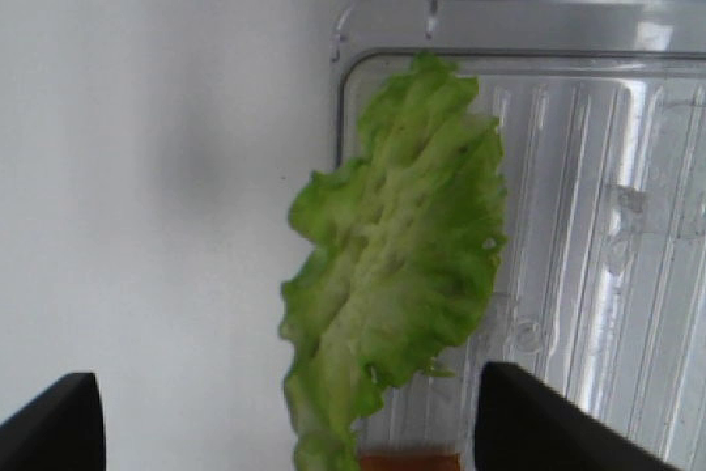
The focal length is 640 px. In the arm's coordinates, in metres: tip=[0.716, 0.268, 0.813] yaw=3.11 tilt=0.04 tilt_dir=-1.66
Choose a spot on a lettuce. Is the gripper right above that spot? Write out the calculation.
Lettuce: pixel (394, 285)
Spot straight below the gripper: (280, 262)
Offset right in the image ≈ 0.033 m
Offset up in the image ≈ -0.001 m
Image right, in the arm's axes = (cos(yaw), sin(yaw)) = (cos(3.11), sin(3.11)) = (-1.000, 0.032)
Image up, in the arm's axes = (-sin(yaw), cos(yaw)) = (-0.032, -1.000)
Move = offset right · image right + offset up · image up = 0.033 · (-1.000, 0.032) + (-0.001) · (-0.032, -1.000) = (-0.033, 0.002) m
Goal = tip + move = (0.716, 0.268) + (-0.033, 0.002) = (0.683, 0.270) m
Distance to move = √((-0.033)² + 0.002²) = 0.033 m
Lined up (within 0.02 m)? 0.033 ≥ 0.02, so no
